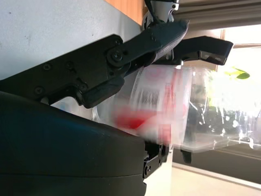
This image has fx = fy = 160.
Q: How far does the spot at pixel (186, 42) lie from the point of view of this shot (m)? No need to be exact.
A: 0.25 m
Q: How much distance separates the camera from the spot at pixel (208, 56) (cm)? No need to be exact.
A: 25 cm
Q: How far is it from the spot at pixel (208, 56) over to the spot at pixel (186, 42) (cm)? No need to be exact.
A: 4 cm
